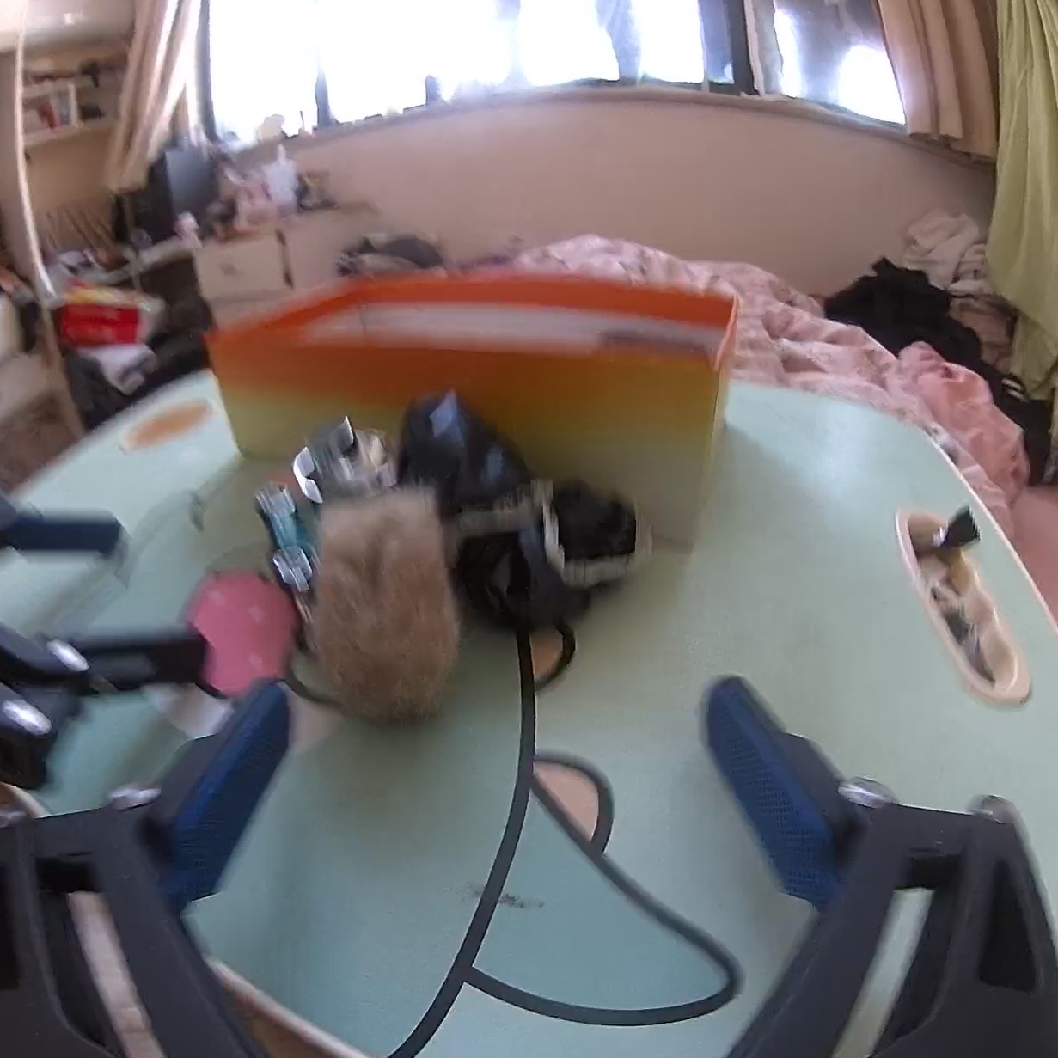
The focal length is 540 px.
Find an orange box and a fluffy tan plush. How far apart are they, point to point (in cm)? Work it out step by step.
Orange box: pixel (605, 382), depth ≈ 16.4 cm
Fluffy tan plush: pixel (385, 614), depth ≈ 12.6 cm
Gap across the image ≈ 9.2 cm
Depth gap = 16.4 − 12.6 = 3.8 cm
Straight-line distance = √(gap across the image² + depth gap²) = √(9.2² + 3.8²) = 10.0 cm
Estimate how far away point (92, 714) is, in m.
0.135
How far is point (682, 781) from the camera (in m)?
0.116
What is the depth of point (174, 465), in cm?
27.6
